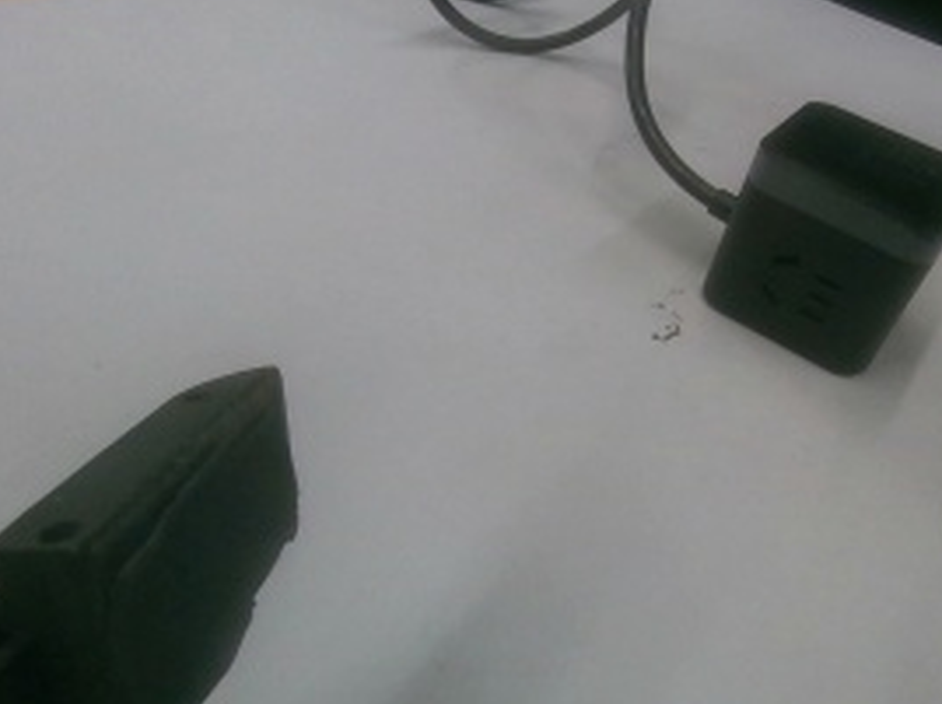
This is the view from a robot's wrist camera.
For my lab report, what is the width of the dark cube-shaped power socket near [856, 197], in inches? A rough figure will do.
2 inches
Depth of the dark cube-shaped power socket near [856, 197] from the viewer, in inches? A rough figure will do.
8 inches
